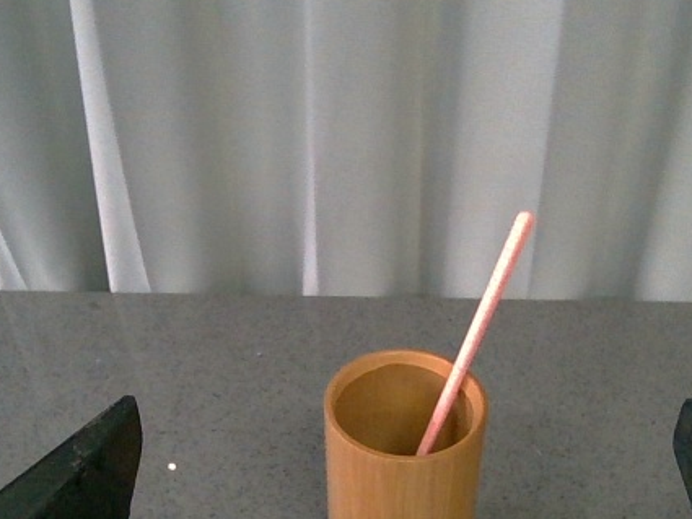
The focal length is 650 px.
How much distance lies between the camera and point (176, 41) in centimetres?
54.7

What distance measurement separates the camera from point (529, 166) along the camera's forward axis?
571 millimetres

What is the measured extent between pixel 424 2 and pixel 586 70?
14.5 cm

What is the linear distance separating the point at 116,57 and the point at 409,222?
301mm

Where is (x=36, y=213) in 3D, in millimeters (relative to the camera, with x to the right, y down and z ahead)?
(-303, -45, 632)

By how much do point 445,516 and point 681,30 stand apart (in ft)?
1.46

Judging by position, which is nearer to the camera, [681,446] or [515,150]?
[681,446]

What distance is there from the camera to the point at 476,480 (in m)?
0.33

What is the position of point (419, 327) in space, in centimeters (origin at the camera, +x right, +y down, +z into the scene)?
(6.9, 6.4, 61.0)

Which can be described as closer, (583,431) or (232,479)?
(232,479)

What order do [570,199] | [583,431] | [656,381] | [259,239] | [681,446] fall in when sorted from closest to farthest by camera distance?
1. [681,446]
2. [583,431]
3. [656,381]
4. [570,199]
5. [259,239]

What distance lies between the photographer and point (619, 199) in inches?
24.28

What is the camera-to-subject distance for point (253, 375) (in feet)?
1.80

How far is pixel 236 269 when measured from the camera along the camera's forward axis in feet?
2.25

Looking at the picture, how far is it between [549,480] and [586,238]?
0.26m

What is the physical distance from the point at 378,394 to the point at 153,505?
0.603 feet

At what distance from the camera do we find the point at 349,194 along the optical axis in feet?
1.98

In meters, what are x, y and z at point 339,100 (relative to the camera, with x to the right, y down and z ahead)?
(-0.005, -0.136, 0.554)

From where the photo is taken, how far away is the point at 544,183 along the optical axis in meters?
0.58

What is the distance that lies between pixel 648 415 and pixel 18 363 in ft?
1.74

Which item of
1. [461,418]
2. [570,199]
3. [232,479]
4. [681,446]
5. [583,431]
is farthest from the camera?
[570,199]

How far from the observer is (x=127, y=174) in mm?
592
